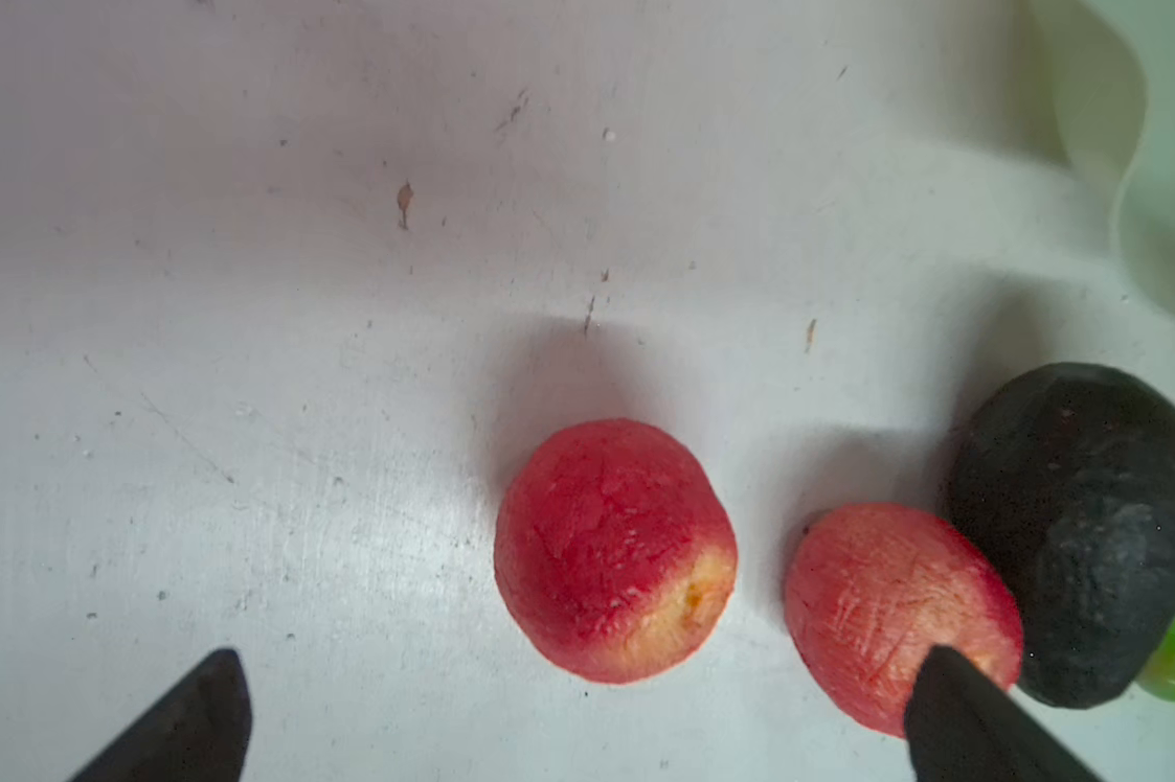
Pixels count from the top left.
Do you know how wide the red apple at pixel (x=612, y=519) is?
5.1 cm.
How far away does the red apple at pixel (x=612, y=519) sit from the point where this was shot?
14.9 cm.
